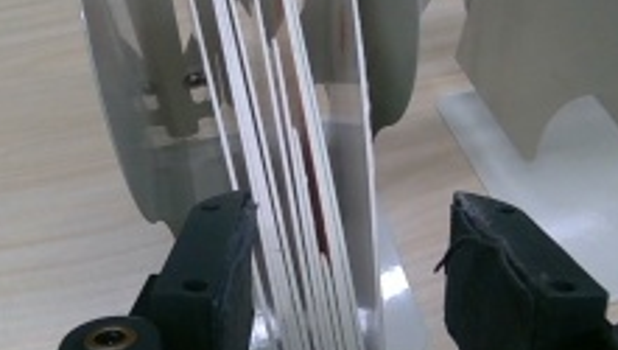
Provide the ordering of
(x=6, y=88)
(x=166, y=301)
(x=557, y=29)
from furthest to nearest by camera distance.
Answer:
1. (x=6, y=88)
2. (x=557, y=29)
3. (x=166, y=301)

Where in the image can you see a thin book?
(311,284)

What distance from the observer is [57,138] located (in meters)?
0.31

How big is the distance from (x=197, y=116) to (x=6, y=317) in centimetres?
12.7

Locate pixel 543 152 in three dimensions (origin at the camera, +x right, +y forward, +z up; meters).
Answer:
(0.120, 0.312, 0.011)

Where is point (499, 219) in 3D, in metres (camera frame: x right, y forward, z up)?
(0.030, 0.095, -0.007)

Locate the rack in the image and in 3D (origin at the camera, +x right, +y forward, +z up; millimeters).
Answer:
(577, 60), at (101, 233, 43)

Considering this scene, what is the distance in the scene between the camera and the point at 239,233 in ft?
0.30

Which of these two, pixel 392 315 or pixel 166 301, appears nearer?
pixel 166 301

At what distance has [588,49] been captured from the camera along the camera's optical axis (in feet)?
0.74

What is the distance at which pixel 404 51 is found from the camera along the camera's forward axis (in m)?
0.17

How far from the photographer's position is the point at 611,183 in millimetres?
299

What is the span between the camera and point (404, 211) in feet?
0.94

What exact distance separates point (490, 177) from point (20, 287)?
224 millimetres

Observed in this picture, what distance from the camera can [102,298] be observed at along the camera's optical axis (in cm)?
25.7

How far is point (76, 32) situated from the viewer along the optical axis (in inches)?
14.49

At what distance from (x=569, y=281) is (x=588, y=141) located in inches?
10.46

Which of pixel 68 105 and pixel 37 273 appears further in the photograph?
pixel 68 105

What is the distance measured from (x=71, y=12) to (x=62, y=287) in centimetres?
19.5
